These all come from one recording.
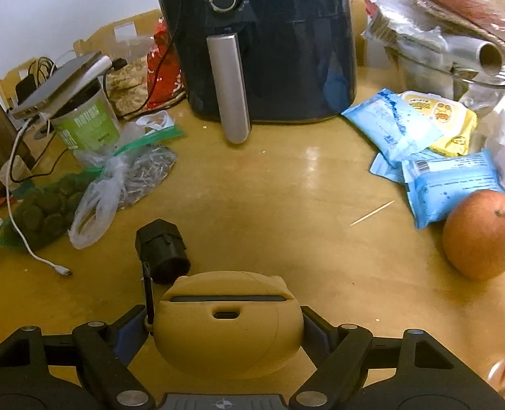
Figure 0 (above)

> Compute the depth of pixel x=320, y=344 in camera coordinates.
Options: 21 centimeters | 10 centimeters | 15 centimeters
10 centimeters
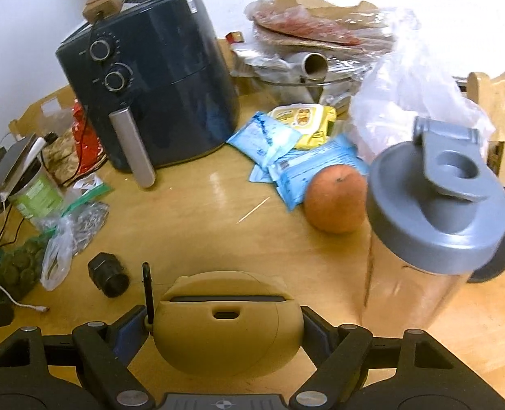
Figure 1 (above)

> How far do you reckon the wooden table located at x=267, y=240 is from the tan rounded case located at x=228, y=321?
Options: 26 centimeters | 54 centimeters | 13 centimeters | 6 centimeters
26 centimeters
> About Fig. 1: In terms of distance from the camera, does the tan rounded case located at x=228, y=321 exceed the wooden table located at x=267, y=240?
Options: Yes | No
No
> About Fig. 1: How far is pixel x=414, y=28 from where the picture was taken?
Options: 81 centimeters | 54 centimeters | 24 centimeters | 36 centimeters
36 centimeters
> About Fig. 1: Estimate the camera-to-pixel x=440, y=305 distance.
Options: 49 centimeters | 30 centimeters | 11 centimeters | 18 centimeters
18 centimeters
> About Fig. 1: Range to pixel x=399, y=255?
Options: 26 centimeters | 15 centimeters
15 centimeters
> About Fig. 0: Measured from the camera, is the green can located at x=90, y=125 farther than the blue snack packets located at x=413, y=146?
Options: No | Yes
Yes
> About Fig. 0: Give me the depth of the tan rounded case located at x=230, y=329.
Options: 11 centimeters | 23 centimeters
11 centimeters
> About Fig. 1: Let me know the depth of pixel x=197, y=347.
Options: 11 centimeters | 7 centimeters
11 centimeters
